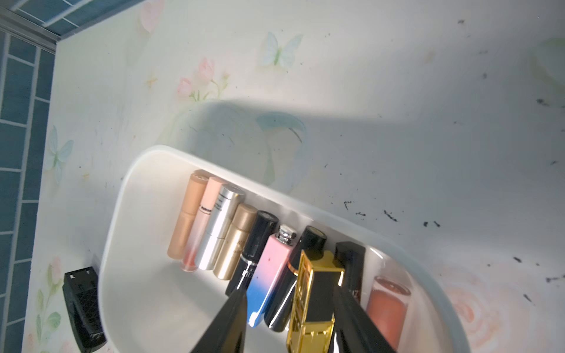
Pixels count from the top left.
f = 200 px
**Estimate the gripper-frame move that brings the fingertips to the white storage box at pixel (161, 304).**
0.129 m left, 0.109 m down, 0.068 m forward

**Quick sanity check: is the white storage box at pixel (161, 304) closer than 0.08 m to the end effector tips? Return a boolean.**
false

